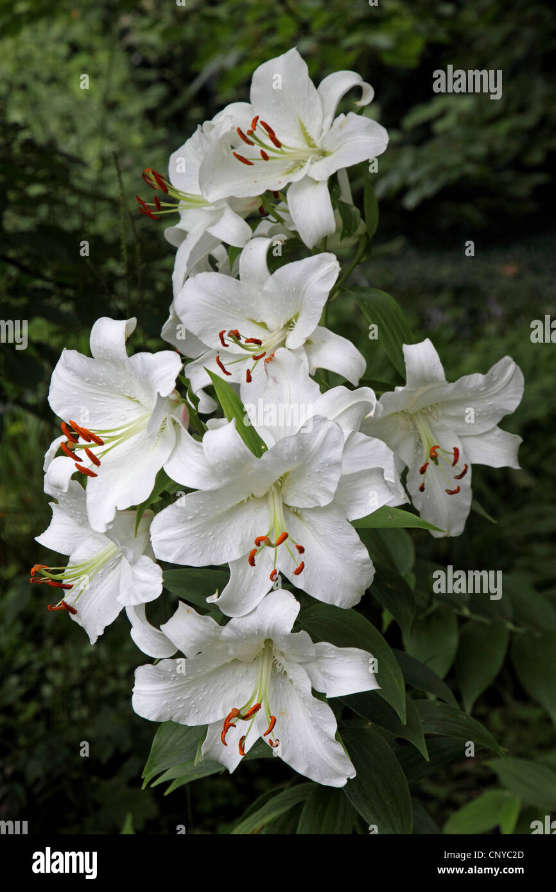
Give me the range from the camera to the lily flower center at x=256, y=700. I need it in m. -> 0.854 metres
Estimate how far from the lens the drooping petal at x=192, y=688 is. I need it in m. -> 0.840 metres
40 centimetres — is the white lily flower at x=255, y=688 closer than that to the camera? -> no
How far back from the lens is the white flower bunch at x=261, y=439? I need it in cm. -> 82.0 centimetres
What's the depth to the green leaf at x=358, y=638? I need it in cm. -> 86.5 centimetres
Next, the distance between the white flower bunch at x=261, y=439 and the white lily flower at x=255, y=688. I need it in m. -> 0.180 metres
